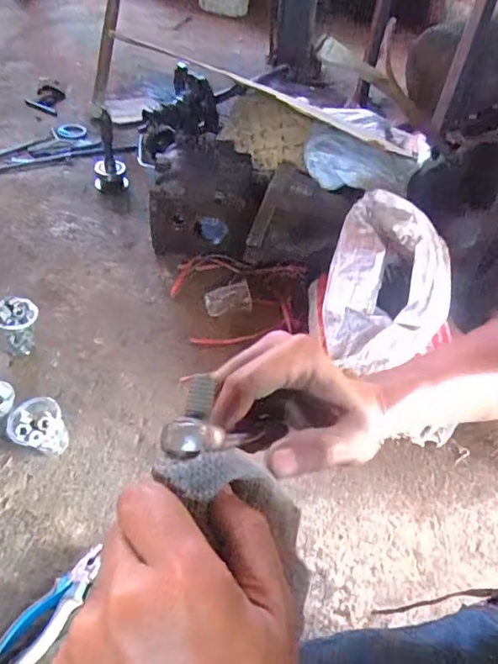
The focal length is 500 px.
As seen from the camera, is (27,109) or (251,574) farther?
(27,109)

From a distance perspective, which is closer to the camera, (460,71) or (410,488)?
(410,488)

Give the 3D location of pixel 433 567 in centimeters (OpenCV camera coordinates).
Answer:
(26.2, 33.5, 71.2)

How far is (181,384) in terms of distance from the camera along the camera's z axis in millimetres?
901

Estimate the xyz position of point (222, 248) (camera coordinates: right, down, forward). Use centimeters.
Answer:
(-6.0, -18.8, 113.0)

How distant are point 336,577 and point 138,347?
52.1 centimetres

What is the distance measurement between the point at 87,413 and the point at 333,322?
43.8cm

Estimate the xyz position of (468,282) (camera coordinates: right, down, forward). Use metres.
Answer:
(0.473, -0.106, 1.084)

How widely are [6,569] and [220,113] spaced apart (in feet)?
4.26

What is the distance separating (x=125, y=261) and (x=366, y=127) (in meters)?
0.83

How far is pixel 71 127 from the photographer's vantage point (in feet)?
5.13

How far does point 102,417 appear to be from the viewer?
0.83 meters

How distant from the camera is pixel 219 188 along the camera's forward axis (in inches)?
41.86

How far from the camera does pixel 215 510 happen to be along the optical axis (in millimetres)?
199

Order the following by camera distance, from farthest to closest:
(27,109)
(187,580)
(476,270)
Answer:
(27,109) → (476,270) → (187,580)

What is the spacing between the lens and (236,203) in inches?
42.21

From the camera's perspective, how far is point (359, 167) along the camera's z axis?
3.752 ft

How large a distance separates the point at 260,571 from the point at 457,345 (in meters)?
0.25

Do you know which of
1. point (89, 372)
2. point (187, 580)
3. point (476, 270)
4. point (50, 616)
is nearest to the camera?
point (187, 580)

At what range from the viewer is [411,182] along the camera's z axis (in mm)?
1202

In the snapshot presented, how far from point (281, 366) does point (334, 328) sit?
557 millimetres

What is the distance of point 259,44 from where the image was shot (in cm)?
244.7

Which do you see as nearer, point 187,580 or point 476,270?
point 187,580
